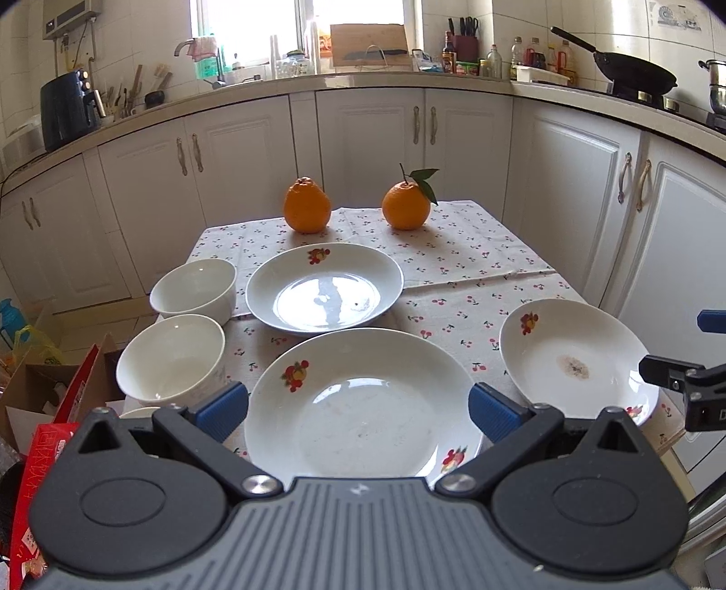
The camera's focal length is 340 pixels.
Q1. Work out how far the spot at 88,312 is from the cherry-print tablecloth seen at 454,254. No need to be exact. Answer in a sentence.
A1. My estimate is 164 centimetres.

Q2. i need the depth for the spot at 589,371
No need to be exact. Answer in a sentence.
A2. That's 29 centimetres.

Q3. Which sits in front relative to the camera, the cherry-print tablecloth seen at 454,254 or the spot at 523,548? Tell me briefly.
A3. The spot at 523,548, by the look of it.

